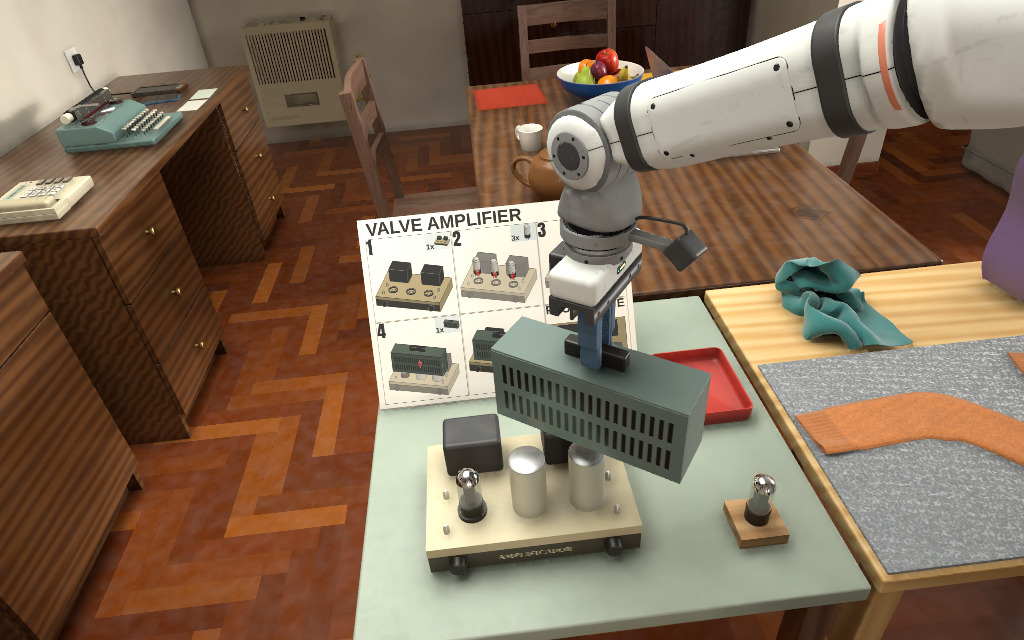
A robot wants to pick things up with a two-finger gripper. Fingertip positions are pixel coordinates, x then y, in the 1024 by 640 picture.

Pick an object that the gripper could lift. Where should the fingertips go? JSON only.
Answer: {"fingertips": [[741, 497], [779, 492]]}

